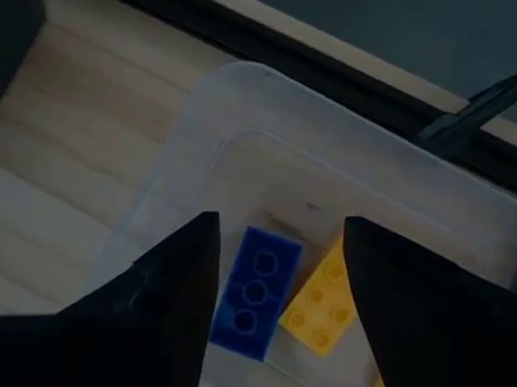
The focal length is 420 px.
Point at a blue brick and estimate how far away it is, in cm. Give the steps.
Position in the image: (266, 259)
Opposite edges: (235, 351), (276, 236)
Apparent size = sqrt((276 - 235)^2 + (351 - 236)^2) = 122 px
Actual size: about 6.4 cm
Distance from the camera = focal length * actual size / apparent size = 420 * 6.4 / 122 = 22.0 cm
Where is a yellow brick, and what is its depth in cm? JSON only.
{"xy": [318, 315], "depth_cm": 22.3}
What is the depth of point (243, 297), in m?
0.222
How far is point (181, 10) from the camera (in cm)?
26.4
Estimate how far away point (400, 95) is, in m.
0.247
